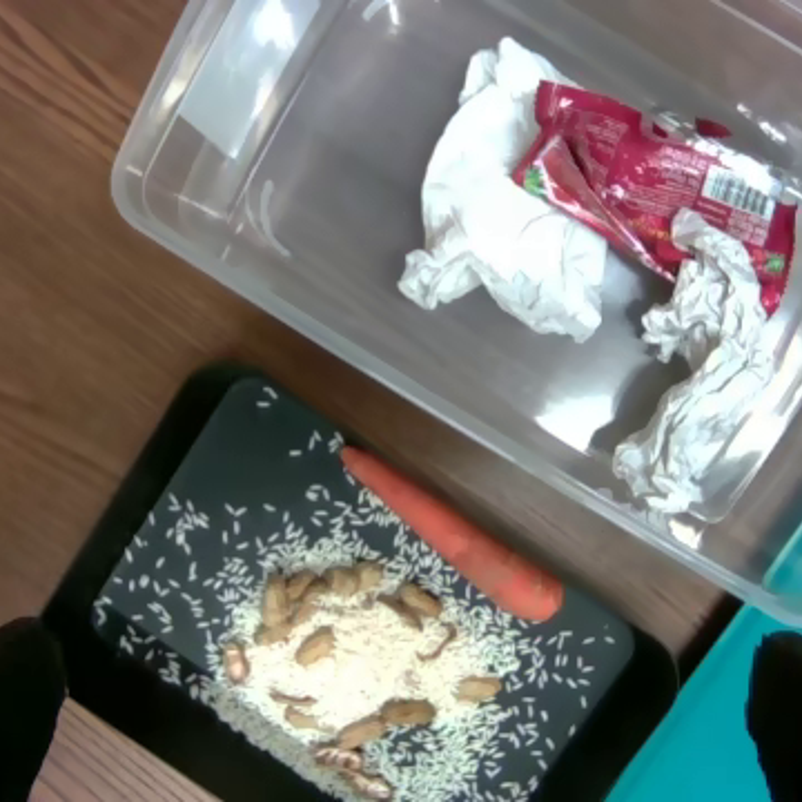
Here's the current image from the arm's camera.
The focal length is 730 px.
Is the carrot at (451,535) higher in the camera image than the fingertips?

yes

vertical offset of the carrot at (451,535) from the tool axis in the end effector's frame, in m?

0.136 down

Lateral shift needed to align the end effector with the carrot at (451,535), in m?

0.021 to the right

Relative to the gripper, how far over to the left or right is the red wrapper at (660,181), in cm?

11.0 to the right

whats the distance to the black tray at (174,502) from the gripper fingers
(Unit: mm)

307

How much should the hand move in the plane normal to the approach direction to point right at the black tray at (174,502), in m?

0.121 to the left and 0.140 down

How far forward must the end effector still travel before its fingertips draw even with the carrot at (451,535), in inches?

8.4

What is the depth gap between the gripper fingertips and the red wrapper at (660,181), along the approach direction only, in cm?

25.3

